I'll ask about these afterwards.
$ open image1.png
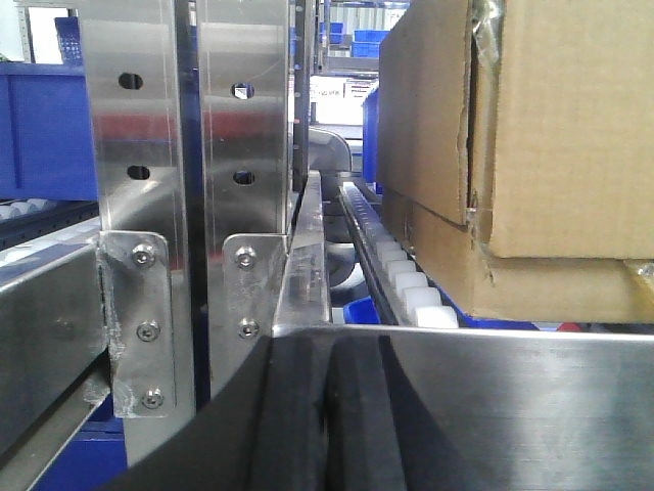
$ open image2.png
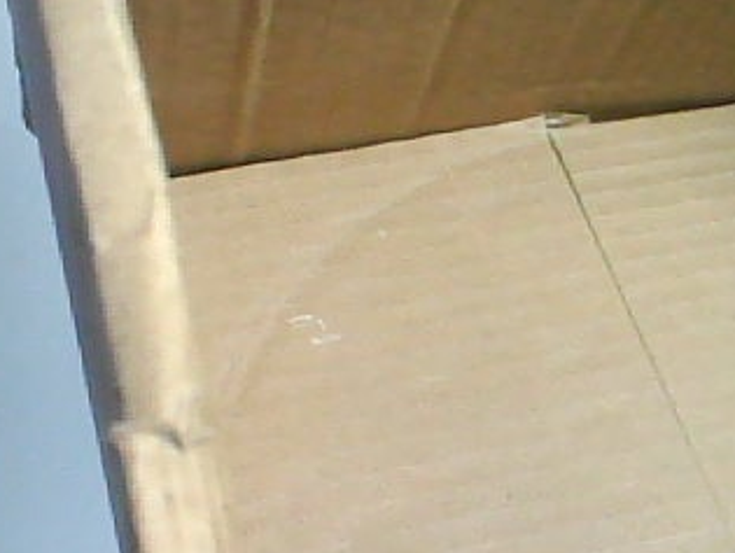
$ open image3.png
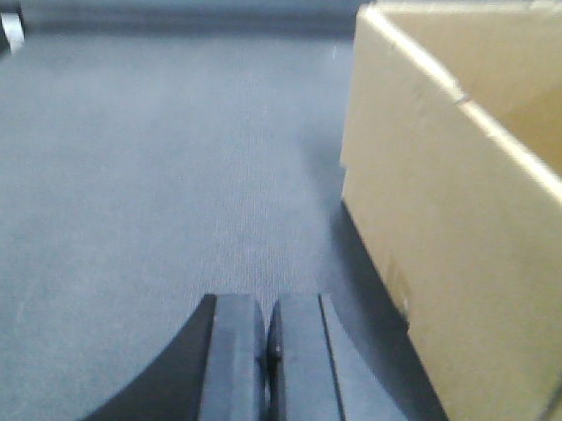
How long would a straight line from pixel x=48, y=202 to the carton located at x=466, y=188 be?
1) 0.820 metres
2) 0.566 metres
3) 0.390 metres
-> 3
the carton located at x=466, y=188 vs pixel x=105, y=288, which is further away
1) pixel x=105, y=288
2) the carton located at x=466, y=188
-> 1
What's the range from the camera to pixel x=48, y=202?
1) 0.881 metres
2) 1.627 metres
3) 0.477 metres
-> 3
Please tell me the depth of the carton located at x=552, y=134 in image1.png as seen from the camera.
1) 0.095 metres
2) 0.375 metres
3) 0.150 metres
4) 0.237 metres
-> 4
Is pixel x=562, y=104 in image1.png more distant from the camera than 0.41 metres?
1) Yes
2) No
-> 2
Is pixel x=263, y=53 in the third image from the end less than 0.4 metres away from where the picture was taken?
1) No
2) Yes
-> 2
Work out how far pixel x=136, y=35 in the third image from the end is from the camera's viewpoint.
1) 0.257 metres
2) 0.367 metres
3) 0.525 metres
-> 1
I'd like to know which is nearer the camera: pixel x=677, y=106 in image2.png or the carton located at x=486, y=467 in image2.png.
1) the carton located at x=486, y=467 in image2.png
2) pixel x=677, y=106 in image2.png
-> 1
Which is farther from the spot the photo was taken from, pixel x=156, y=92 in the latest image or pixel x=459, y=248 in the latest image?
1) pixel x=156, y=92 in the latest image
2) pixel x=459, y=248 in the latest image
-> 1
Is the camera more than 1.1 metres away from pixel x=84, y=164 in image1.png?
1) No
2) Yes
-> 1
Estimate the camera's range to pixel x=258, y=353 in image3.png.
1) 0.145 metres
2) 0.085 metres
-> 2
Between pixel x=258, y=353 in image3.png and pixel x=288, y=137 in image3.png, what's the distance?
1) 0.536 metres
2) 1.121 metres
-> 1
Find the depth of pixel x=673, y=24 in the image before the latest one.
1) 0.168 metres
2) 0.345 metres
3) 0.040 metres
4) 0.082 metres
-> 2
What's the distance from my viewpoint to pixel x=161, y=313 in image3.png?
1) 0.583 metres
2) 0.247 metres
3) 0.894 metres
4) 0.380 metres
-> 4
